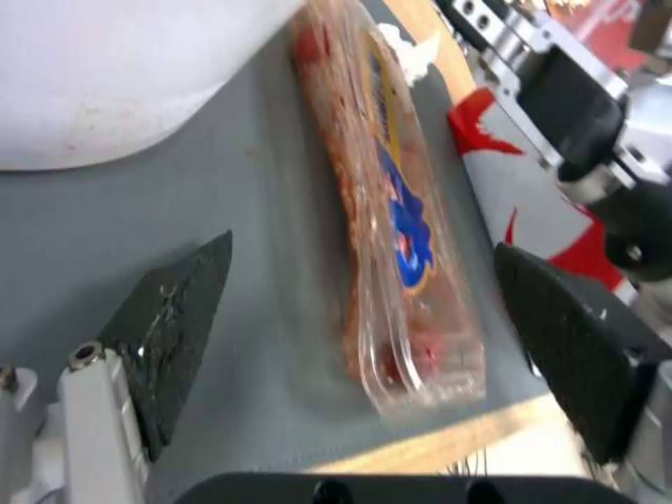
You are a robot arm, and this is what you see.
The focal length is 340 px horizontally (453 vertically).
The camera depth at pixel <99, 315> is 9.7 cm.
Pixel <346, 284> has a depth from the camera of 18.2 cm.
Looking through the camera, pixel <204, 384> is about 11.3 cm away.
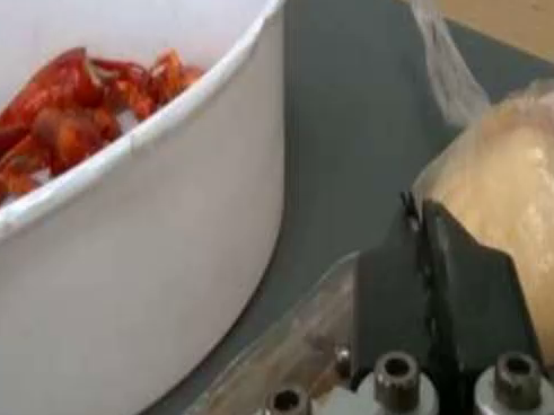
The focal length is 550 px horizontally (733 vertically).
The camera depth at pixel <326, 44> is 36.5 cm.
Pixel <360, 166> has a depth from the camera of 28.4 cm.
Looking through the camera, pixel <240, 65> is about 17.5 cm away.
